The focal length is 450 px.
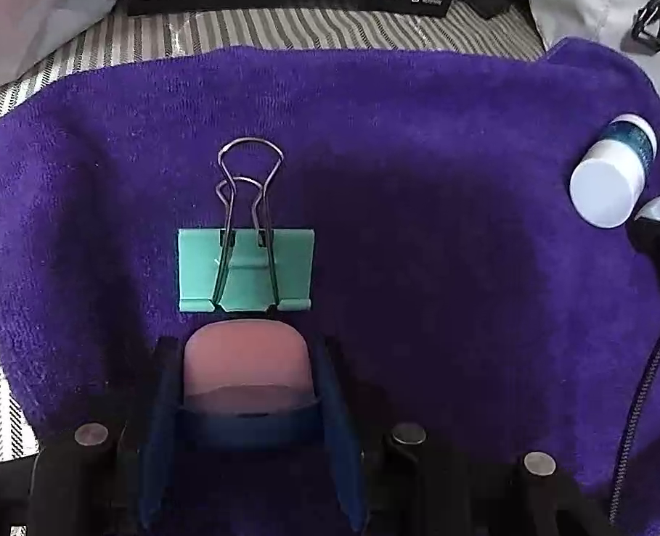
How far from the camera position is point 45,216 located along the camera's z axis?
10.6cm

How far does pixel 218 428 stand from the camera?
0.094 m

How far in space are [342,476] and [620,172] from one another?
180 mm

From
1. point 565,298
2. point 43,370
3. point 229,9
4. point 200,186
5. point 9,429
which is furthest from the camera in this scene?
point 229,9

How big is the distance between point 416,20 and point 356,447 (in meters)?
0.273

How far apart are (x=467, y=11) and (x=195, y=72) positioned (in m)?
0.247

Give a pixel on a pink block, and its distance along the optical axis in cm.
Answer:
[245, 360], 10.4 cm

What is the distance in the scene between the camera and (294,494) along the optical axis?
0.392ft

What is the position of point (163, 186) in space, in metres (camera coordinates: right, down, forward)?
(-0.058, -0.029, 0.147)

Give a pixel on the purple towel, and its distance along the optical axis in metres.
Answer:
(437, 204), 0.178 metres

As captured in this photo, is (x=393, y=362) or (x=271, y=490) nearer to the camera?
(x=271, y=490)

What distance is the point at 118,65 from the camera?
0.442ft

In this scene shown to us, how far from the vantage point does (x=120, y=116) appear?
0.446ft

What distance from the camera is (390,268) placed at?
16.0 cm

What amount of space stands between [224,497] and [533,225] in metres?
0.164

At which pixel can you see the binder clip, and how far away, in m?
[246,270], 0.132 m

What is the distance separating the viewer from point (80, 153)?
0.408 ft

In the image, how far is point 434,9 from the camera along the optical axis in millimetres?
260

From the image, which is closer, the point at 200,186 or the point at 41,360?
the point at 41,360

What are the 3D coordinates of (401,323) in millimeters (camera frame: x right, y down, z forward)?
(25, 19, 151)
